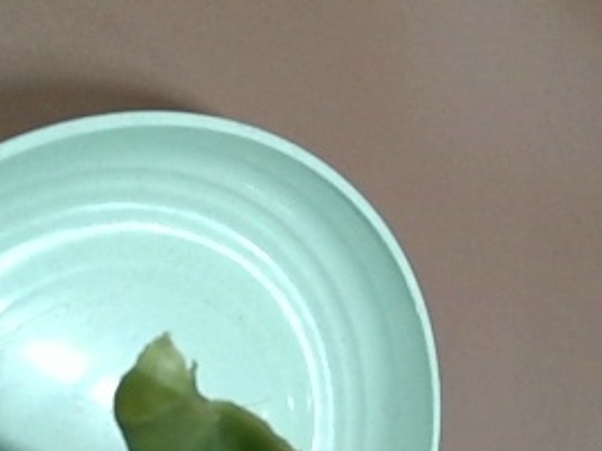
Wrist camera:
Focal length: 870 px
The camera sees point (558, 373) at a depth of 34.7 cm.
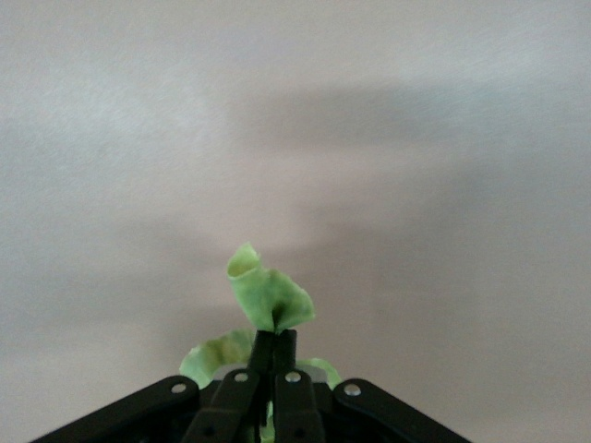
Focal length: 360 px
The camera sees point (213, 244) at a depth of 22.2 cm.
